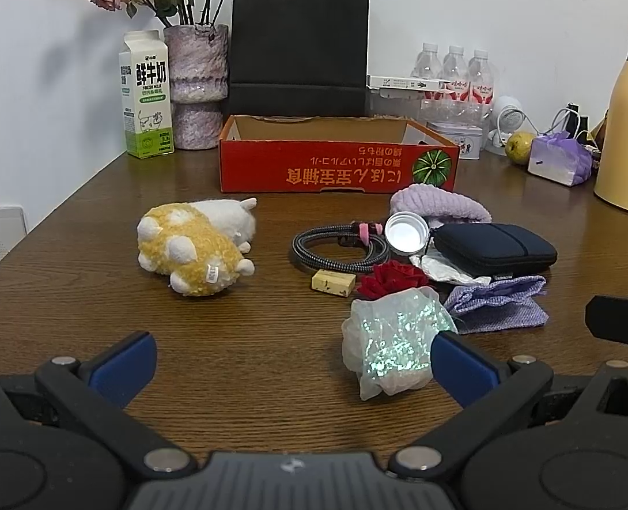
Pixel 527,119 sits 833 millimeters from the camera.
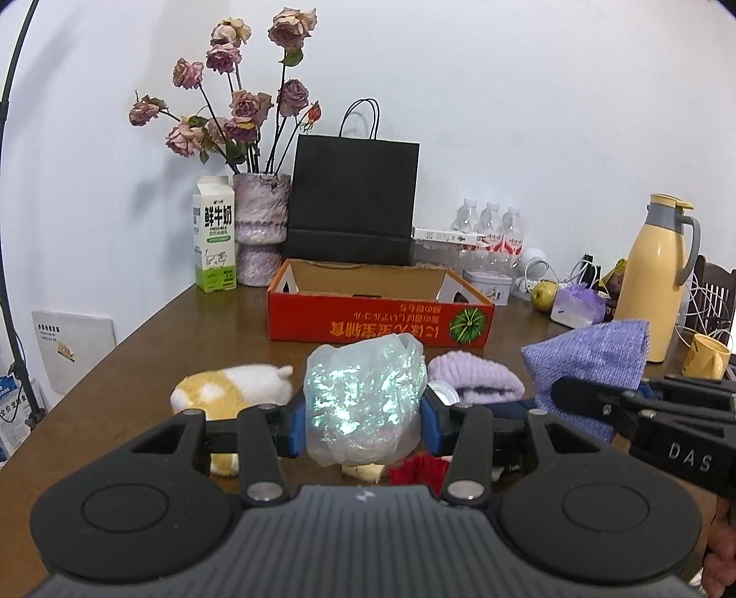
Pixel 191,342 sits 444 millimeters from the camera.
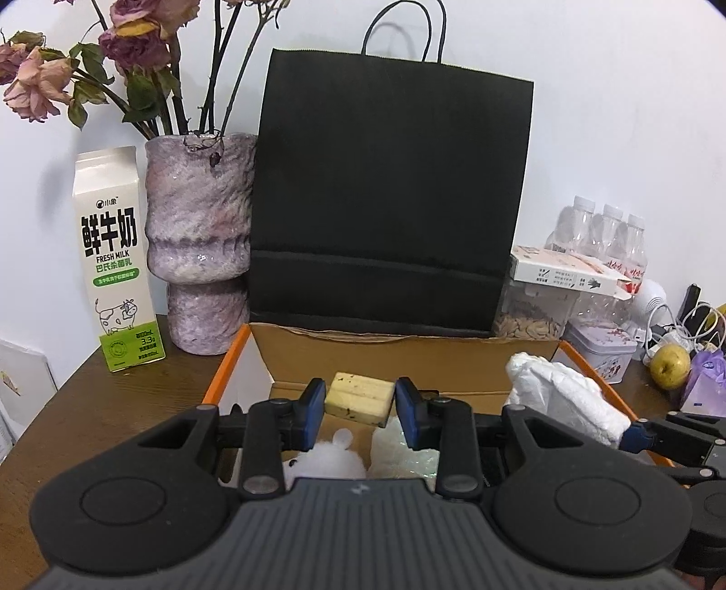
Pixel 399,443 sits 210 millimeters from the camera.
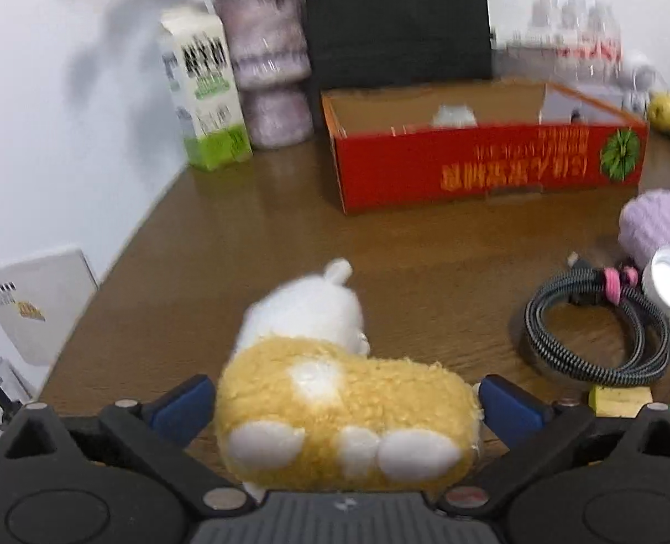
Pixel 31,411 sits 75 millimeters from the camera.
